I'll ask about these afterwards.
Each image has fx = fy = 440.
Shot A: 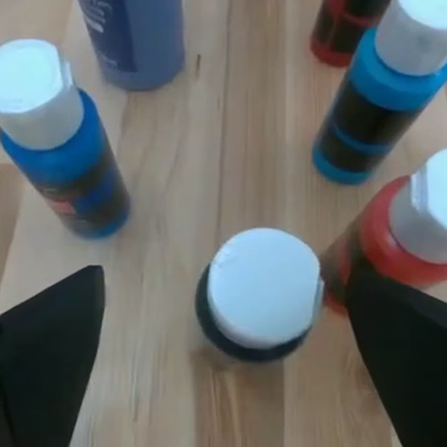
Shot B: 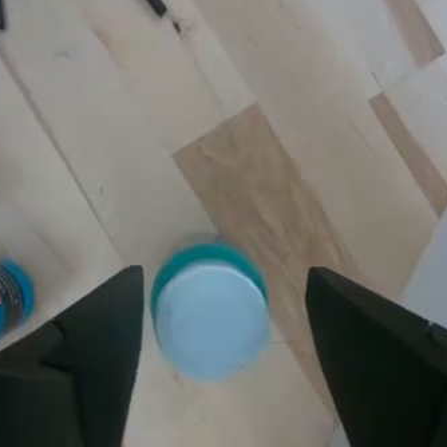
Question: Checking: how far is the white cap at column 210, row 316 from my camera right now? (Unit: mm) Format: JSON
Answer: {"value_mm": 99}

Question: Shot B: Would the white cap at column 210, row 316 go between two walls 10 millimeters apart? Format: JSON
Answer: {"value": false}

